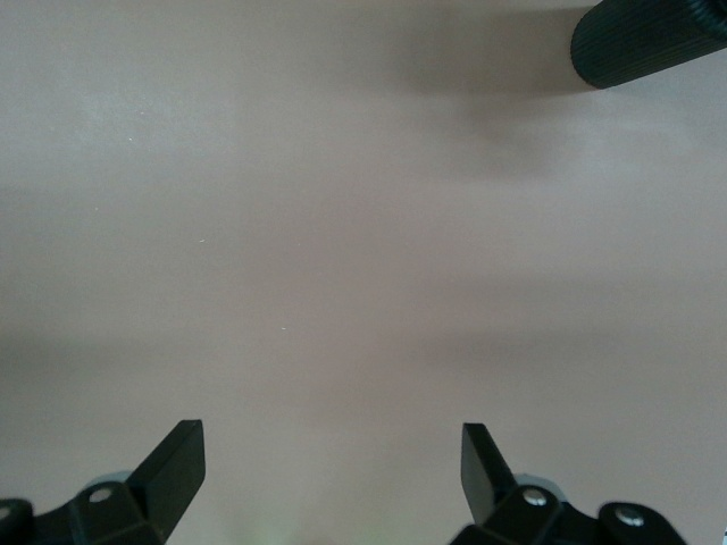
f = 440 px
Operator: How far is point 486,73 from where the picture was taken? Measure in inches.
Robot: approximately 21.2 in
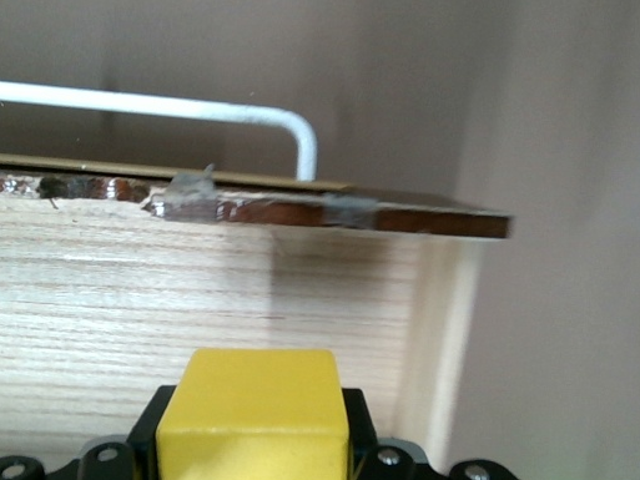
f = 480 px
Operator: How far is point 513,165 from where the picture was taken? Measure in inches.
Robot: approximately 15.2 in
